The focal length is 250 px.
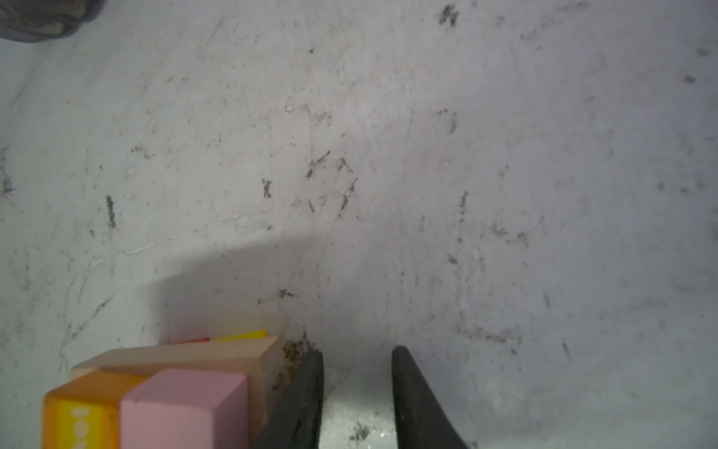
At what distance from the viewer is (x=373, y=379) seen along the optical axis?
100 millimetres

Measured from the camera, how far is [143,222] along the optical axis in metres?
0.120

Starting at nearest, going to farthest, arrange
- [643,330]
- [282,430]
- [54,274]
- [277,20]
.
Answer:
[282,430]
[643,330]
[277,20]
[54,274]

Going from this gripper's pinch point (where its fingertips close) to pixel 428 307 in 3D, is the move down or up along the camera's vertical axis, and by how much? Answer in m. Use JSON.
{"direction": "up", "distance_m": 0.018}

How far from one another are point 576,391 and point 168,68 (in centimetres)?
20.7

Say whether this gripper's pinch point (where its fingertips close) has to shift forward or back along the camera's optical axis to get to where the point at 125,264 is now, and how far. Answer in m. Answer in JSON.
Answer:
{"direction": "forward", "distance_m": 0.028}

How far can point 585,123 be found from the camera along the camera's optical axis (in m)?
0.087

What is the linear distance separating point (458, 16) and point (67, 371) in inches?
9.32

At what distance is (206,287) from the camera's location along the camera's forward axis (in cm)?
11.4

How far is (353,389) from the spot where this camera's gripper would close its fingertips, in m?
0.016

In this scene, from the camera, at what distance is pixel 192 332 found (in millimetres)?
115

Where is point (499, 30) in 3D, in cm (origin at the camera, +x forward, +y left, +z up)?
(9.3, -5.3, 6.4)

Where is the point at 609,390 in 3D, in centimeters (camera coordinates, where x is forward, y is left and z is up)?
(8.5, -8.6, -5.5)

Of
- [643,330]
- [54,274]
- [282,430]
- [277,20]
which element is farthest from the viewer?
[54,274]

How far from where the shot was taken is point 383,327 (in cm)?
9.9

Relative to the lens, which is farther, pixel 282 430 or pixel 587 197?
pixel 587 197

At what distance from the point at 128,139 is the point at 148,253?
53 mm

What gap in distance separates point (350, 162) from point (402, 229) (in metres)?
0.033

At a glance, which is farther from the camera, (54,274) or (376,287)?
(54,274)

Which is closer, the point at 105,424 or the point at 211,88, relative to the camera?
the point at 105,424

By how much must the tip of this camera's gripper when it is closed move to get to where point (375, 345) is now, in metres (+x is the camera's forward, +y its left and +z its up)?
(0.005, -0.009, 0.003)

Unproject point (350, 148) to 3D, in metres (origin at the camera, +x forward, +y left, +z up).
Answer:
(0.102, 0.002, 0.026)

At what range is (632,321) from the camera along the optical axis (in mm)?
84

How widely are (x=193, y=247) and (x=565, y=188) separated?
151 mm

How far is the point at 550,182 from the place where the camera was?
0.089m

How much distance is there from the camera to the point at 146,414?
66mm

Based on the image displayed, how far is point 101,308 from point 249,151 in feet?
0.347
